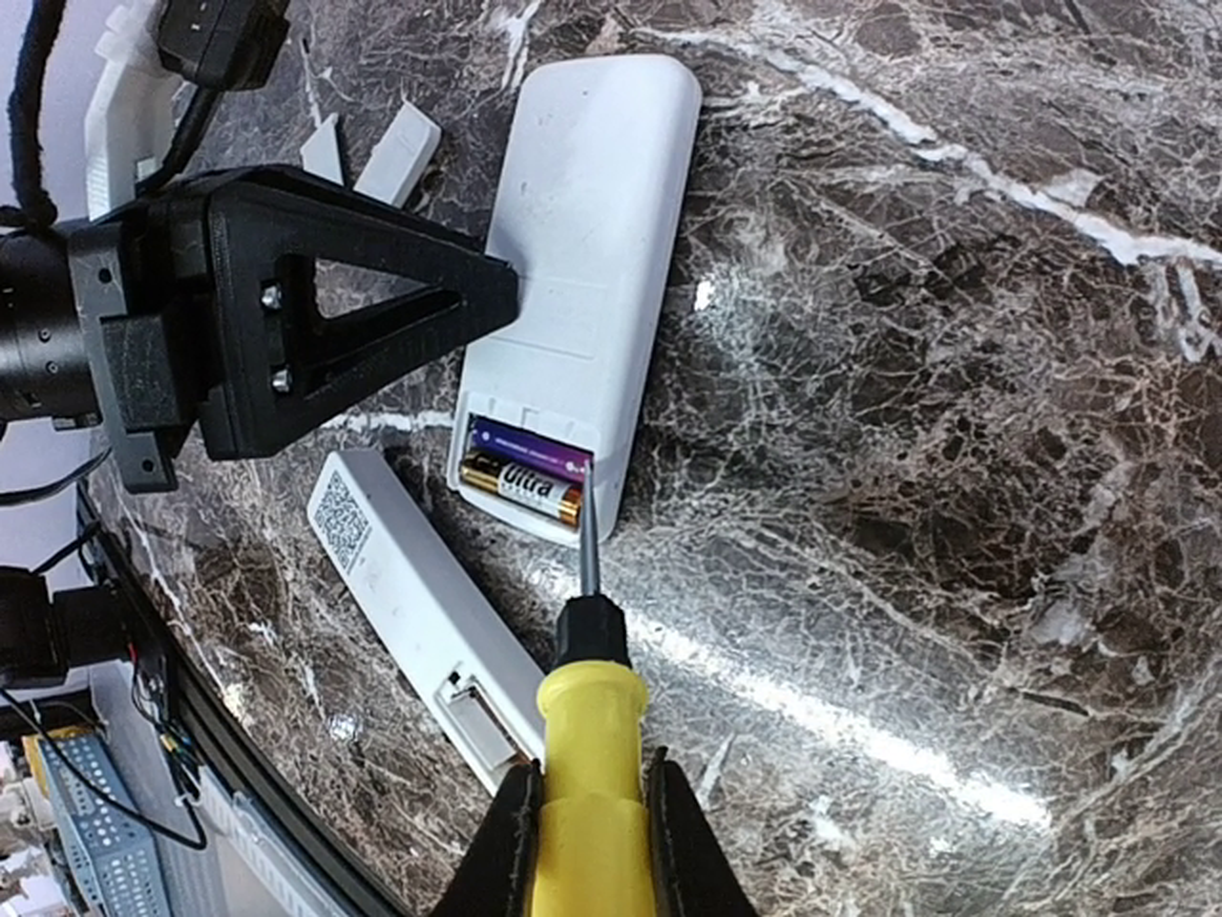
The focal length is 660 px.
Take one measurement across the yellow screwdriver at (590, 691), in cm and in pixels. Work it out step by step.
Actual size: about 1.8 cm
Edges: (539, 691), (646, 691)
Apparent size = 646 - 539 = 107 px
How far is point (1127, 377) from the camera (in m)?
0.106
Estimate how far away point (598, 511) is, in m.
0.171
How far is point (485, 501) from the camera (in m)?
0.187
